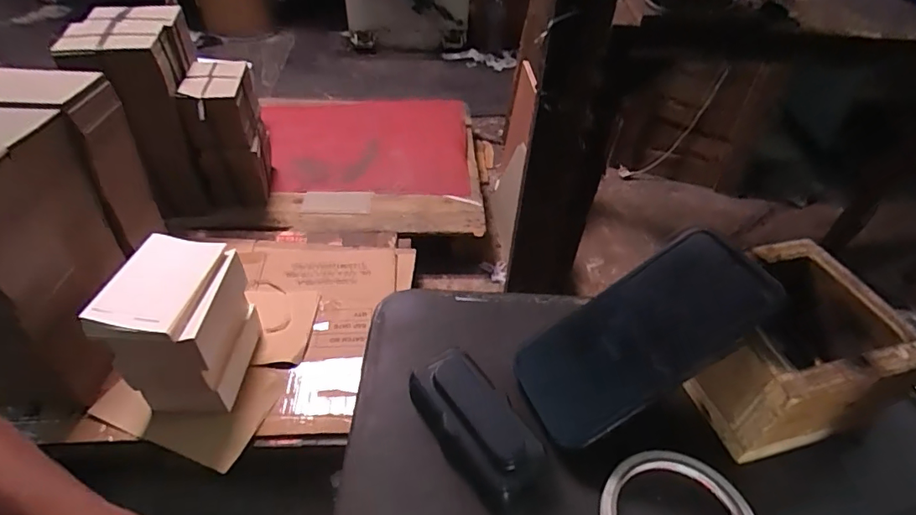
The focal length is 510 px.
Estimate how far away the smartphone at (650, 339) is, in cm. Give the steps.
Opposite edges: (537, 416), (756, 262)
Real size across the line of sight ≈ 18.2 cm
Apparent size = √((756 − 537)² + (416 − 262)²) = 268 px
Distance from the camera = focal length × real size / apparent size = 510 × 18.2 / 268 = 34.6 cm
